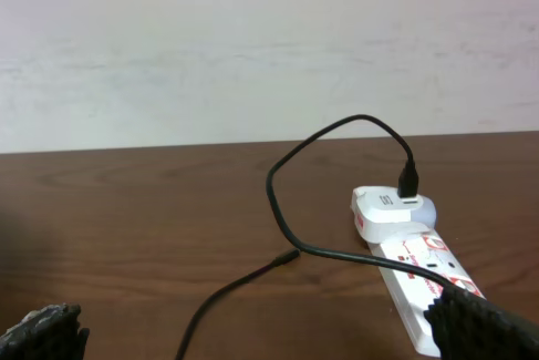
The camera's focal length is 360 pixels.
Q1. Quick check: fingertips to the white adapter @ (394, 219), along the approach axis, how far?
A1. Something like 22.0 centimetres.

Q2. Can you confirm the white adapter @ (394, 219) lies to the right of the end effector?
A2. Yes

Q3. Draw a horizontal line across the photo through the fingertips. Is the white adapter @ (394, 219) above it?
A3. Yes.

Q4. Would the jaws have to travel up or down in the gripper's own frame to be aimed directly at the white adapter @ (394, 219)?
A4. Move down.

